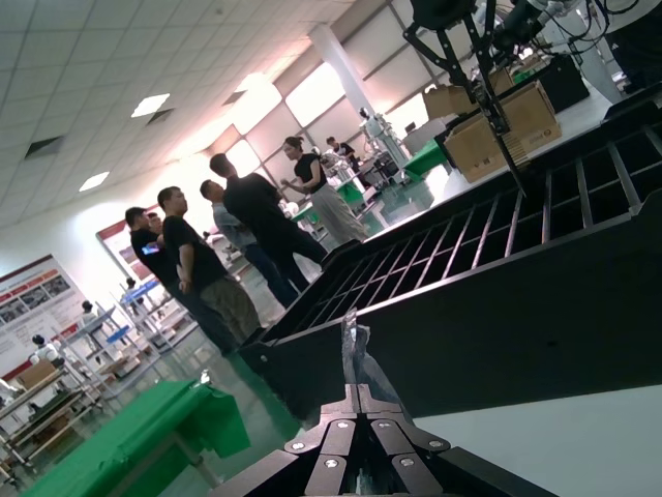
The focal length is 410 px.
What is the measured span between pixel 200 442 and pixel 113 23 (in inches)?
170.79

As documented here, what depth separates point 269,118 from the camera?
7.77 m

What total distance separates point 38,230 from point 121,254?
51.90 inches

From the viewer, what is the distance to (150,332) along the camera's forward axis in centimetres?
662.3

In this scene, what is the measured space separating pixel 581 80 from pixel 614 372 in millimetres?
1352

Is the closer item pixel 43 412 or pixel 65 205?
pixel 43 412

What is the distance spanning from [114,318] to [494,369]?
7.33 metres

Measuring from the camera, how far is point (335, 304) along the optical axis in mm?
651

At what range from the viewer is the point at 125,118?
19.486 feet

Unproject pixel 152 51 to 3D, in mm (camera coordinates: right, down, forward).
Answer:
(-2140, -2366, 4870)

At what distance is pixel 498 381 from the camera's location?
406mm

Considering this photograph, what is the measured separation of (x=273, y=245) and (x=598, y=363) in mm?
2876

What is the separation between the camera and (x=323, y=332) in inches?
19.14

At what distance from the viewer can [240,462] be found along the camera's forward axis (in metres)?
2.20

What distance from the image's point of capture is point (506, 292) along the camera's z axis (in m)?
0.36

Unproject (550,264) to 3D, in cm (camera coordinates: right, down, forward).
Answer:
(18.0, 1.4, 32.9)

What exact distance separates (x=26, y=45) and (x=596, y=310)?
4.84 metres

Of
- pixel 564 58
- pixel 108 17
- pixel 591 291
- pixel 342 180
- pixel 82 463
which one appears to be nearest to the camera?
pixel 591 291

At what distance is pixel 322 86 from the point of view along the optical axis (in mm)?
7349

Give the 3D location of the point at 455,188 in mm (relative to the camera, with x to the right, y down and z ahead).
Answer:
(418, -191, 1342)

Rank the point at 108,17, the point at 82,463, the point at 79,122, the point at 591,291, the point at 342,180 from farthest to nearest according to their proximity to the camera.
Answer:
the point at 342,180 → the point at 79,122 → the point at 108,17 → the point at 82,463 → the point at 591,291

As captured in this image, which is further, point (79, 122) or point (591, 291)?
point (79, 122)
